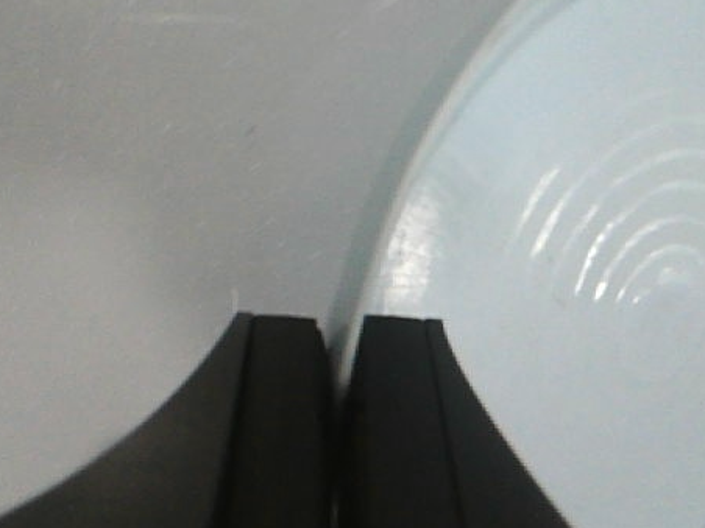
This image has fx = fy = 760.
The direct distance between the surface at [167, 61] and the surface at [198, 502] works out to 13 centimeters.
The surface at [476, 471] has a depth from the camera of 8 centimeters.
From the look of it, the surface at [431, 30] is 18 centimeters from the camera.
From the viewpoint of this photo, the surface at [162, 385] is 20 centimeters away.
In this photo, of the surface at [173, 47] and the surface at [198, 502], the one closer to the camera is the surface at [198, 502].
As the crow flies, the surface at [162, 385] to the surface at [173, 47] is 8 centimeters.
The estimated depth of the surface at [211, 231] from the camera is 19 centimeters.
The surface at [167, 61] is at a depth of 18 centimeters.
